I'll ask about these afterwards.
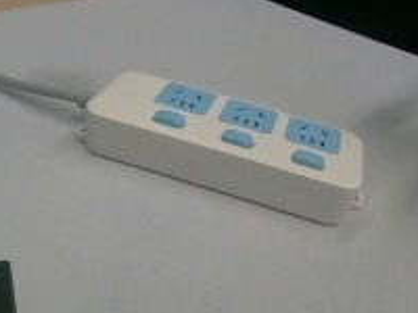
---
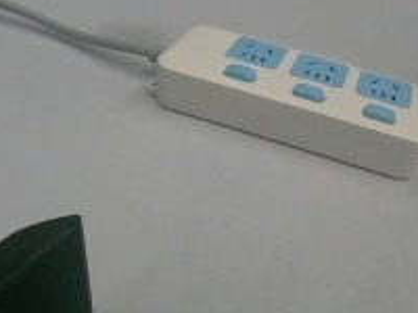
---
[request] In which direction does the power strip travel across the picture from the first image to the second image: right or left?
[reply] Right.
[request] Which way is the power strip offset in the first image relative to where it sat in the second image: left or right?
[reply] Left.
